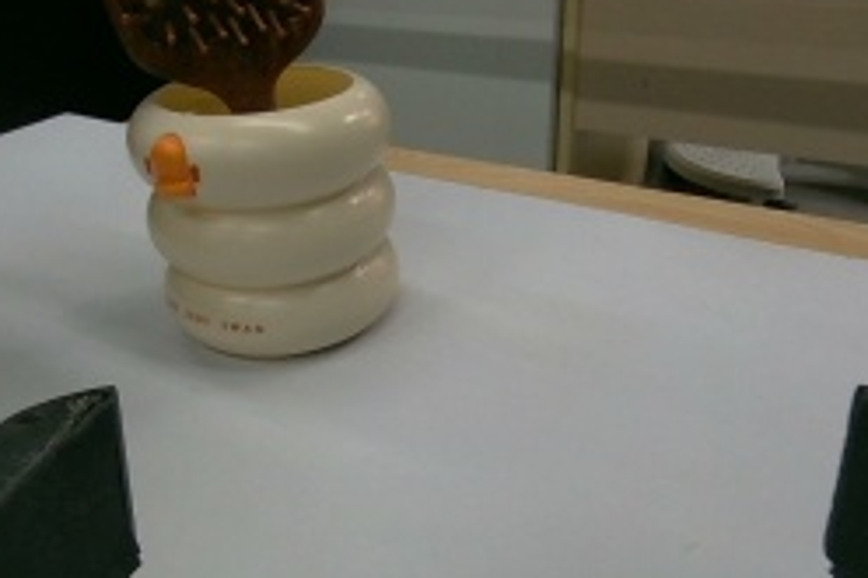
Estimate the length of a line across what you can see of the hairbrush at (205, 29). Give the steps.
Real span ≈ 7.3 cm
Edges: (117, 29), (316, 29)
Span in pixels = 316 − 117 = 199 px
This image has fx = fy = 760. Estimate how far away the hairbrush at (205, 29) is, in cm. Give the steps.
Depth = focal length × real span ÷ span in pixels = 760 × 7.3 ÷ 199 = 27.9 cm
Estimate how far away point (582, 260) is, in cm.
37.9
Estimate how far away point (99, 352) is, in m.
0.330
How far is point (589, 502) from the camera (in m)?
0.241
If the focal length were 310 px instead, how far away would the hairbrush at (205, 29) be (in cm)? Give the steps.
Depth = focal length × real span ÷ span in pixels = 310 × 7.3 ÷ 199 = 11.4 cm
